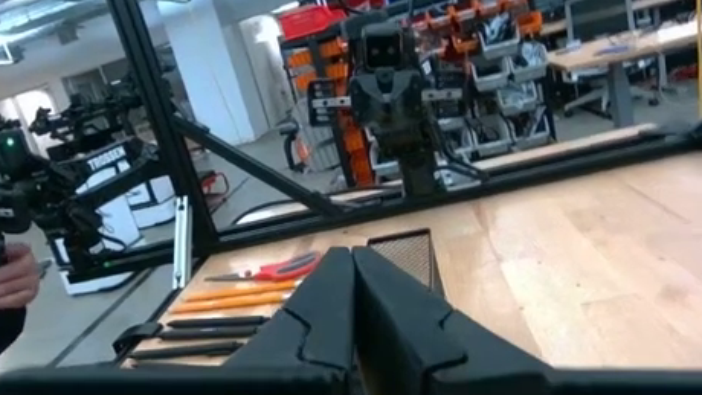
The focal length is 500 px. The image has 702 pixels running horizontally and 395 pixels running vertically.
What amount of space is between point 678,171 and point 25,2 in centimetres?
530.7

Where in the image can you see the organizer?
[399,261]

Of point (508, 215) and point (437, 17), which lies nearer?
point (508, 215)

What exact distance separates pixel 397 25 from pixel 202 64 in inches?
186.04

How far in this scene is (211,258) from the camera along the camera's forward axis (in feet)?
2.522

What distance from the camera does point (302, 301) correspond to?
7.7cm

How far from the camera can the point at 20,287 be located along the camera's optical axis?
2.104 feet

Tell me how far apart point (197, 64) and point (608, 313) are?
16.460 feet

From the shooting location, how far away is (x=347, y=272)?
9.0 cm

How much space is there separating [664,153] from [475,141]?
158.7cm

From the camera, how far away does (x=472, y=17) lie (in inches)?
84.87

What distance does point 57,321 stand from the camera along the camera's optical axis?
2.732 metres

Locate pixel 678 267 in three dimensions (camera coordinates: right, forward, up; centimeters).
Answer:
(28.1, 45.8, -6.0)

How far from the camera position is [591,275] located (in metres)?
0.478

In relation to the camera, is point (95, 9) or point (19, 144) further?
point (95, 9)

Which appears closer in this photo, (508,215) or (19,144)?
(508,215)

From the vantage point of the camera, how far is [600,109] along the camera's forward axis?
3.643 m

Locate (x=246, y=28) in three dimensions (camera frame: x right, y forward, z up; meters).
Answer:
(-1.083, 4.937, 1.743)
